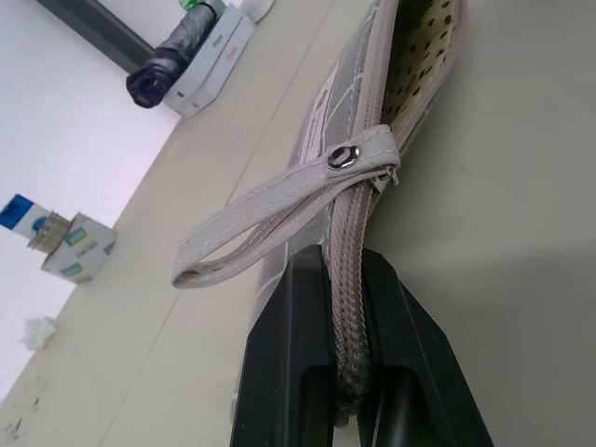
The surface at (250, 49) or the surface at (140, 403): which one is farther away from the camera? The surface at (250, 49).
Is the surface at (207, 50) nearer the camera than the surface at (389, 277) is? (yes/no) No.
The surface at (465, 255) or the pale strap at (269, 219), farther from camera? The surface at (465, 255).
